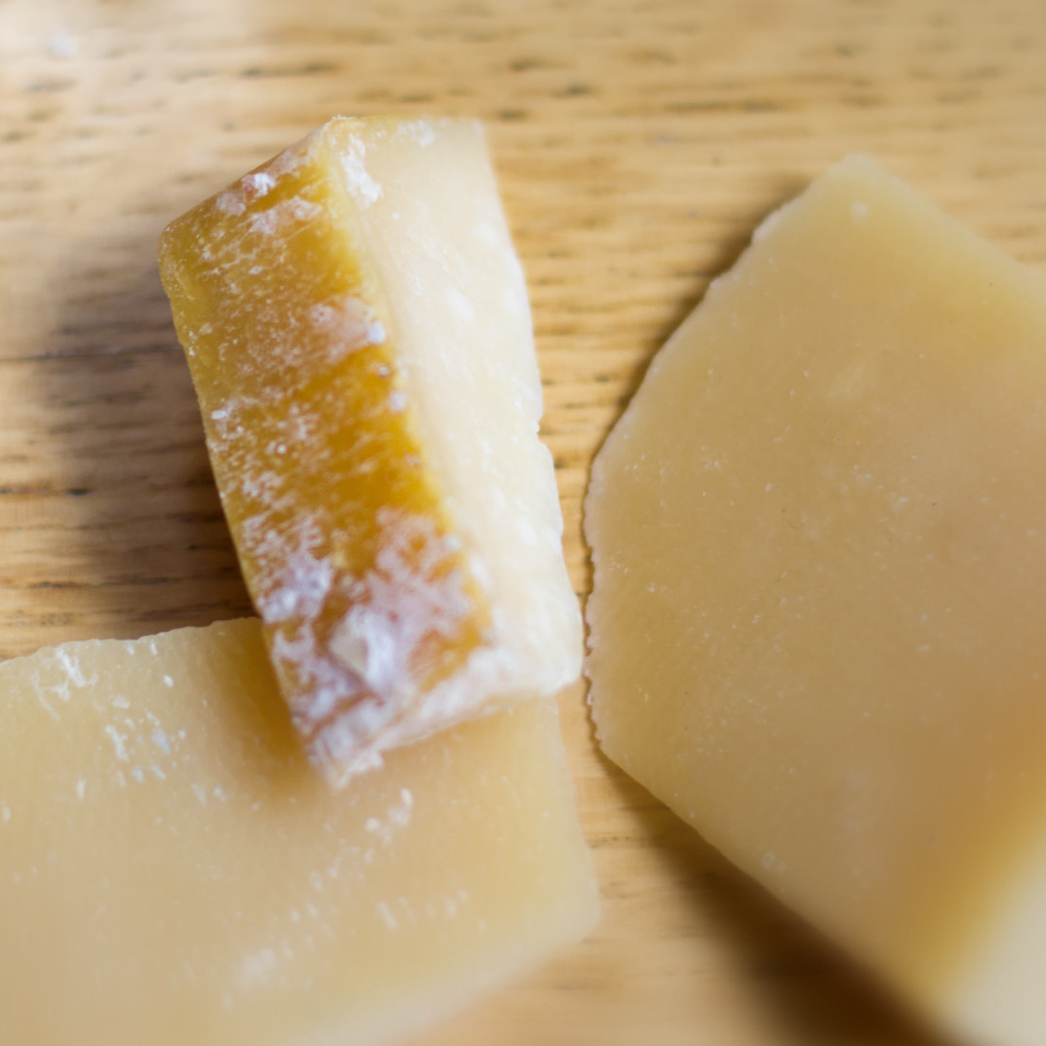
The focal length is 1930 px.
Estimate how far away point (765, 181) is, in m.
0.177
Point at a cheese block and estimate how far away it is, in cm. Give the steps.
Position in the image: (381, 430)
Edges: (332, 126), (430, 730)
Size in pixels = √((430 - 332)² + (730 - 126)²) = 612 px
Physical size ≈ 4.6 cm
Depth = focal length · physical size / size in pixels = 1930 · 4.6 / 612 = 14.5 cm
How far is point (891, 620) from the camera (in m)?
0.154
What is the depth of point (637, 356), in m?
0.172
